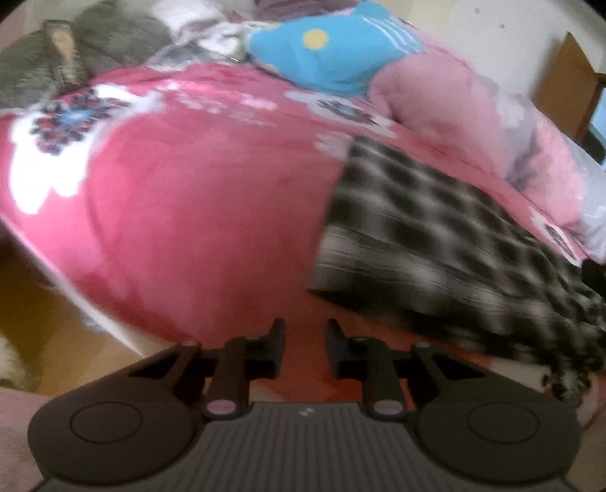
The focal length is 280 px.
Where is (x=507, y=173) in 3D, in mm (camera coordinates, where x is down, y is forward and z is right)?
(-226, 584, 537)

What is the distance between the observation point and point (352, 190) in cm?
27.1

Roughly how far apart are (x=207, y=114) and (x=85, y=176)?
0.23 metres

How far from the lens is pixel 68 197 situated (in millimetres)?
181

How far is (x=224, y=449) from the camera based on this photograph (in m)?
0.04

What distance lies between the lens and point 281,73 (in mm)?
562

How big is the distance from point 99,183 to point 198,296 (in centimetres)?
14.7

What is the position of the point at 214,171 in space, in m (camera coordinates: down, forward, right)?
(-0.081, 0.243, -0.084)

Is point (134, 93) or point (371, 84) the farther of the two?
point (371, 84)

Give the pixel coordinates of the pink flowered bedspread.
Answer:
(189, 227)

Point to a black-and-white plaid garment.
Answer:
(436,227)

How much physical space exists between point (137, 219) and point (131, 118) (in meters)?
0.20

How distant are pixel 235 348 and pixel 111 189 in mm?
195

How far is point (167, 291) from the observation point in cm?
17.0

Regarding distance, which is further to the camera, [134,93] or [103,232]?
[134,93]

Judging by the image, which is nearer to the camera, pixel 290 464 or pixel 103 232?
pixel 290 464

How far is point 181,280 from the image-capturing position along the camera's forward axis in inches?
6.79

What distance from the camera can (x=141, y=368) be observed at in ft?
0.25

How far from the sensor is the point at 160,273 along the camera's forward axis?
0.567 feet
